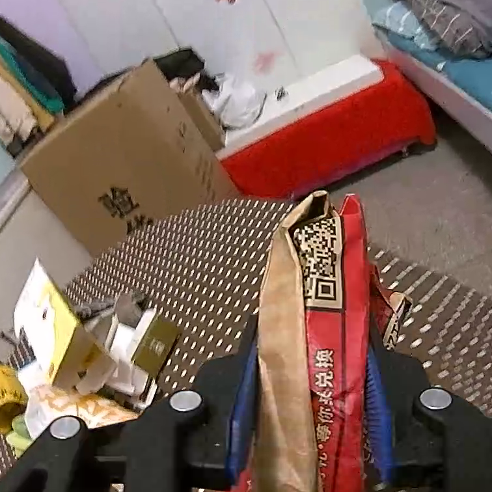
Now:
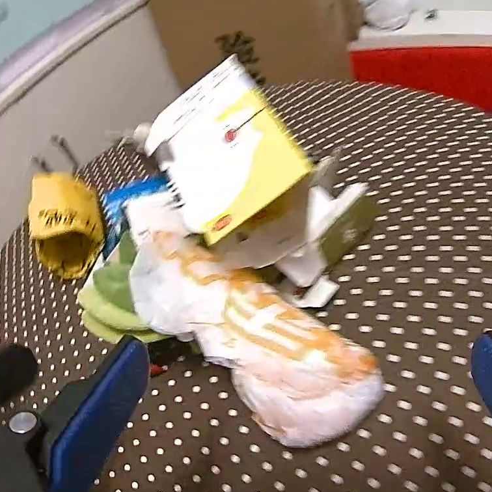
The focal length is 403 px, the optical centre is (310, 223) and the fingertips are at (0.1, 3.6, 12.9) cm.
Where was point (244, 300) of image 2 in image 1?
[85, 413]
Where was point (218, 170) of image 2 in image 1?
[44, 339]
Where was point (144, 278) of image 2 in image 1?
[33, 418]
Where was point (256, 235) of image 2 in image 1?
[90, 371]
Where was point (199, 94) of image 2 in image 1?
[29, 290]
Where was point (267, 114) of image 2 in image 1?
[56, 295]
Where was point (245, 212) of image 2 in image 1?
[56, 364]
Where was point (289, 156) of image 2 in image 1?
[68, 321]
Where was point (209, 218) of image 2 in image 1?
[47, 370]
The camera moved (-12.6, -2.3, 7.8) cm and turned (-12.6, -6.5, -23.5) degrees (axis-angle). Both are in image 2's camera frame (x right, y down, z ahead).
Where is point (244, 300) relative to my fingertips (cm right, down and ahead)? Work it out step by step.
Match in image 1: (85, 413)
Lens distortion: too large to triangulate
Depth by eye ≈ 17.6 cm
Right of the camera = (x - centre x) * depth / focal length = (244 - 310) * 17.6 / 403 = -2.9 cm
Down from the camera = (y - centre y) * depth / focal length = (300 - 223) * 17.6 / 403 = 3.4 cm
From the fingertips = (right, down, depth) - fingertips = (-2.9, 3.4, 17.6) - (0.1, 3.6, 12.9) = (-3.0, -0.2, 4.7) cm
If I closed now, would that point be between the fingertips? no
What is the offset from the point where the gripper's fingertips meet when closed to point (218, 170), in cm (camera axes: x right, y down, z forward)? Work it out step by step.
Match in image 1: (44, 339)
Lens distortion: too large to triangulate
Depth by eye ≈ 17.7 cm
Right of the camera = (x - centre x) * depth / focal length = (218 - 310) * 17.7 / 403 = -4.0 cm
Down from the camera = (y - centre y) * depth / focal length = (170 - 223) * 17.7 / 403 = -2.3 cm
From the fingertips = (right, down, depth) - fingertips = (-4.0, -2.3, 17.7) - (0.1, 3.6, 12.9) = (-4.1, -5.9, 4.8) cm
If I closed now, would that point be between the fingertips? no
